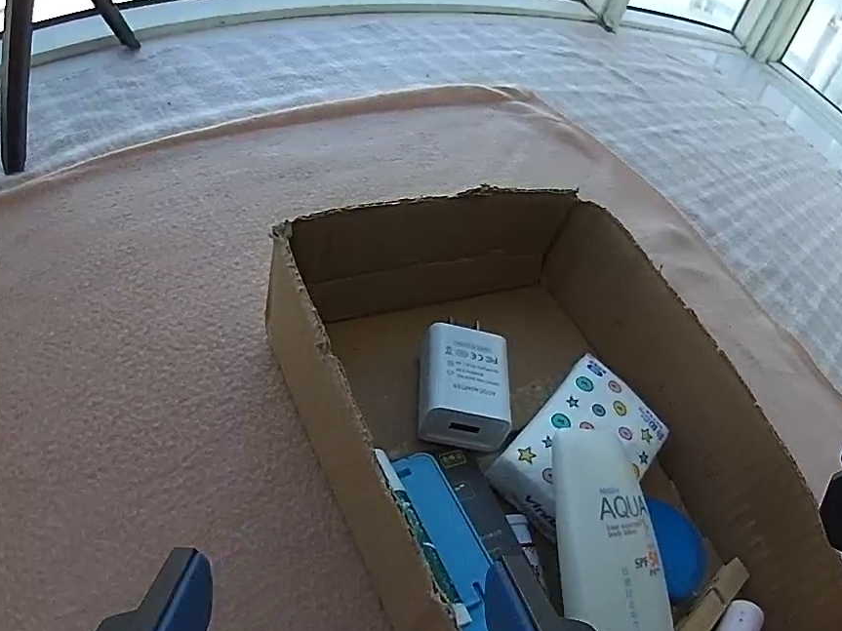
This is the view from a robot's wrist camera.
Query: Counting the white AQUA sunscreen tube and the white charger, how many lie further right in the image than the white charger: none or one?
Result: one
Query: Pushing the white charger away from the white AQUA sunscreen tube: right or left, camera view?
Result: left
